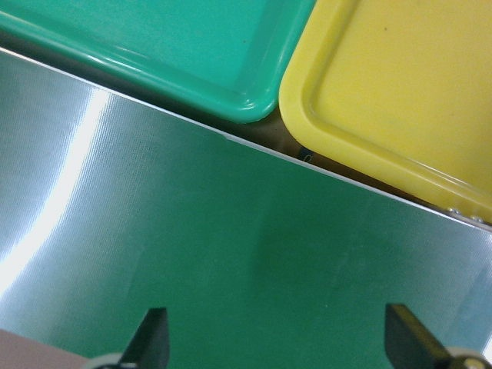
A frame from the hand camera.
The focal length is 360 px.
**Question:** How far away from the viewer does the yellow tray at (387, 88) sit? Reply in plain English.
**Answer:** It's 25.5 cm away.

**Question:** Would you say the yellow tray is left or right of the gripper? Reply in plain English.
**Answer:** Right, judging by the image.

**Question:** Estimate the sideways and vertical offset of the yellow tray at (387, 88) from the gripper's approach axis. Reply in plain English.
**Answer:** Move the gripper 8.7 cm right and 11.5 cm up.

